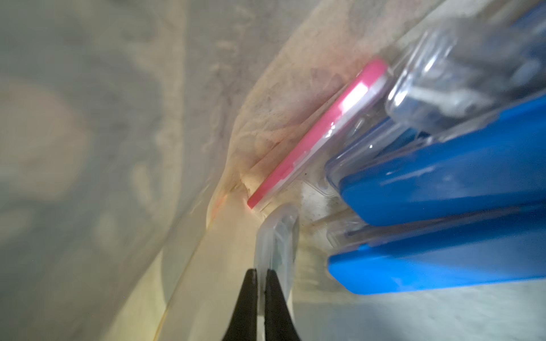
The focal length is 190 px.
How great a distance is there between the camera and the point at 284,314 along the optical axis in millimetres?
66

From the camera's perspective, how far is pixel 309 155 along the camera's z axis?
15.9 cm

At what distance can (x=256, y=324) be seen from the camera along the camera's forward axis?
2.49 inches

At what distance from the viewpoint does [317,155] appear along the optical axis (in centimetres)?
15.8

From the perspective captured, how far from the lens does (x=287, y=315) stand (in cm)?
6.6

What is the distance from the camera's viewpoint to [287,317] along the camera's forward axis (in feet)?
0.21
